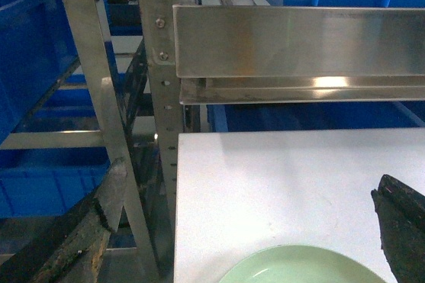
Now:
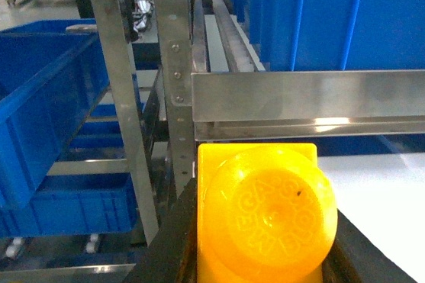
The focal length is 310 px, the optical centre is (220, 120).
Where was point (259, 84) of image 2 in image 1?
[268, 24]
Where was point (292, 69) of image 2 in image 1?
[315, 5]
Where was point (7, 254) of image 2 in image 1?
out of view
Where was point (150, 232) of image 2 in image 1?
[134, 215]
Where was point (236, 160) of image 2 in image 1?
moved
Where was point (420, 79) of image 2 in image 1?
out of view
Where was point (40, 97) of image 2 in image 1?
out of view
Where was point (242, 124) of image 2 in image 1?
[243, 83]
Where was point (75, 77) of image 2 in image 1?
[38, 31]
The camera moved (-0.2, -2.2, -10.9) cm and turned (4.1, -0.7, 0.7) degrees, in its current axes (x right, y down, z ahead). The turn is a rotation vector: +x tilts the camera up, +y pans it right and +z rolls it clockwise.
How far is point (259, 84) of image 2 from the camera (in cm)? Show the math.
Same point in image 1: (268, 24)
Lens distortion: small
With the camera's turn undone = (268, 24) rotated by (-4.1, 0.7, -0.7) degrees = (270, 47)
Disparity in y = 47 - 84 = -37 px
Pixels from centre = 47 - 120 = -73 px
Depth = (focal length * move down - pixels from centre * move ahead) / disparity = (310 * (-2.2) - (-73) * (-10.9)) / (-37) = (-682 - 795.7) / (-37) = -1477.7 / (-37) = 39.9 cm
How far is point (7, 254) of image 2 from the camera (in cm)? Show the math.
Same point in image 1: out of view, so can't triangulate
Depth ≈ 86.5 cm
